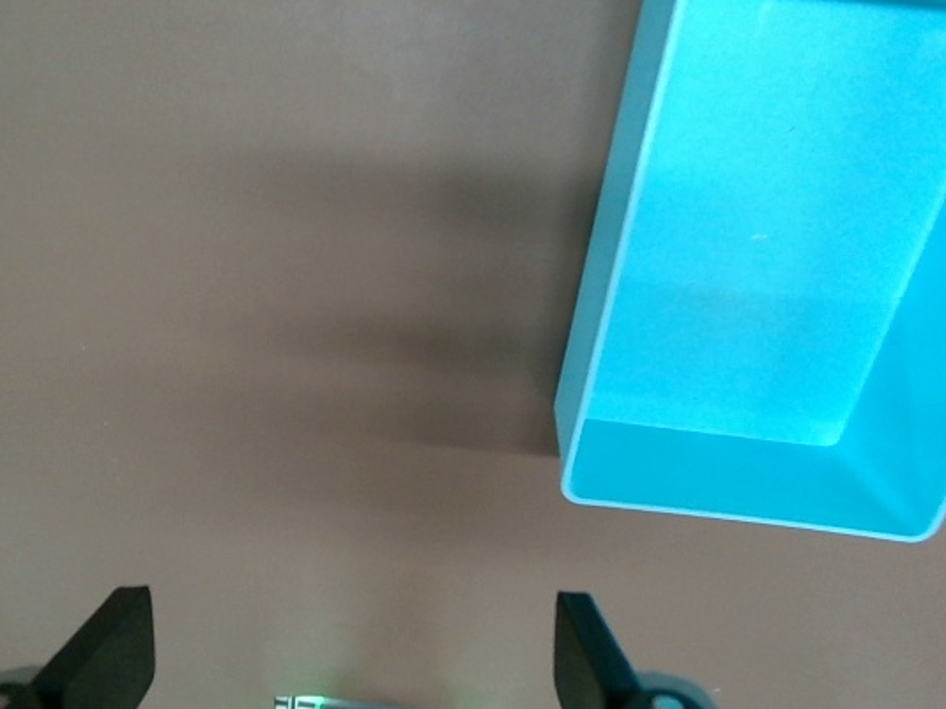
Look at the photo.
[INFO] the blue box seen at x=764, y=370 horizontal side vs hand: right
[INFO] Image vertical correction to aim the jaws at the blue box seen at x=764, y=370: up
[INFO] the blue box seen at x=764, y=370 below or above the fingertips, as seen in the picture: above
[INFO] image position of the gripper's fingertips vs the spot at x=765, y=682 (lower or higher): higher
